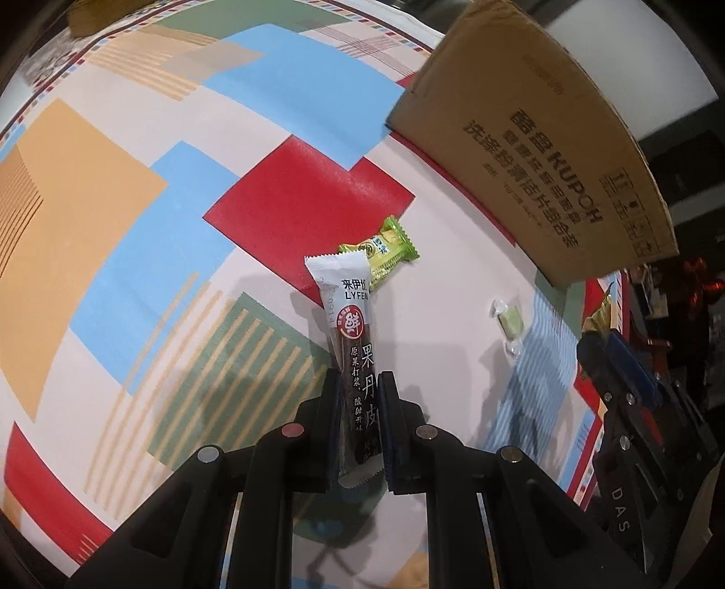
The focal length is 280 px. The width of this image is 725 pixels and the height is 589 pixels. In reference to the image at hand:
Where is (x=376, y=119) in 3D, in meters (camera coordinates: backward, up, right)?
(-0.194, 0.157, 0.015)

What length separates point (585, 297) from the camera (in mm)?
273

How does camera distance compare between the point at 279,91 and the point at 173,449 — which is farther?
the point at 279,91

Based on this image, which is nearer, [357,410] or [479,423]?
[357,410]

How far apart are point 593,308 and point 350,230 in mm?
345

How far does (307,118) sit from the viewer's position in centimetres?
17.1

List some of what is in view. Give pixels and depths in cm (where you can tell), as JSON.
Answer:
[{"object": "white-topped wrapper", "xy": [351, 317], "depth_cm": 11.3}, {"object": "green foil snack packet", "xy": [385, 249], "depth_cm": 15.9}, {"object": "small clear-wrapped pale green candy", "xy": [509, 321]}]

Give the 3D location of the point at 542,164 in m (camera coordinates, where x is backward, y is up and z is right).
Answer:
(-0.145, 0.101, 0.129)

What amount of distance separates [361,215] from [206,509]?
0.553 feet

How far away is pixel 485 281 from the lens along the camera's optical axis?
20.0 cm

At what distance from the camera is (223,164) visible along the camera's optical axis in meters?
0.144

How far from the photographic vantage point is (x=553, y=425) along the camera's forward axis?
0.691ft

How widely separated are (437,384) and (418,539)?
0.120 metres

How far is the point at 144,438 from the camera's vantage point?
0.341 ft

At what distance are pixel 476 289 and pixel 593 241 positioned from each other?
11.6 cm

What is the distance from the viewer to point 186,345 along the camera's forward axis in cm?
12.3

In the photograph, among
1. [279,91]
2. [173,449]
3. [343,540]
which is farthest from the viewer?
[279,91]

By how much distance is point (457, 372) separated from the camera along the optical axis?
0.176 meters
